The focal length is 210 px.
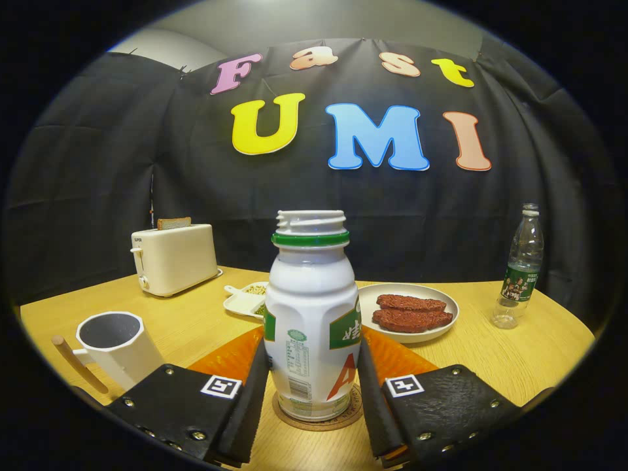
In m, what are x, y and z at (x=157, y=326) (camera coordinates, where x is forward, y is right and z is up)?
(0.284, -0.292, -0.190)

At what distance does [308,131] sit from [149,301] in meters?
0.81

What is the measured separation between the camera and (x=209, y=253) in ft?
1.88

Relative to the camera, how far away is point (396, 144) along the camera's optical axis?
25.37 inches

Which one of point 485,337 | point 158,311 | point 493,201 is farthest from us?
point 493,201

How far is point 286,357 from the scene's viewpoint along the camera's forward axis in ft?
0.32

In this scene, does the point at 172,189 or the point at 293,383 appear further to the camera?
the point at 172,189

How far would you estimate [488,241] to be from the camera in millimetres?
604

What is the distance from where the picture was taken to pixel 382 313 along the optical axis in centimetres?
28.4

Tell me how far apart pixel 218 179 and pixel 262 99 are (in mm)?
477

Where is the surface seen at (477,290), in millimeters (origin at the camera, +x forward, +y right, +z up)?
(369, 372, -140)

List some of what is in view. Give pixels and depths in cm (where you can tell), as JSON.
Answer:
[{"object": "tabletop", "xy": [186, 320], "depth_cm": 32.3}, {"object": "uncapped bottle", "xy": [313, 314], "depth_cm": 9.2}, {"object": "coaster", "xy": [318, 422]}]

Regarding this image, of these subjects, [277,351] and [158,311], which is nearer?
[277,351]

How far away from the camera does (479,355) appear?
0.569ft

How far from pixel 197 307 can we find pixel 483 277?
0.94 metres

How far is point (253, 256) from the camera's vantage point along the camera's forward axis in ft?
2.80

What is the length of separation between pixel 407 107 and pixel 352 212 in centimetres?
52.1

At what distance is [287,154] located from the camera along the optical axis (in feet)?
2.48
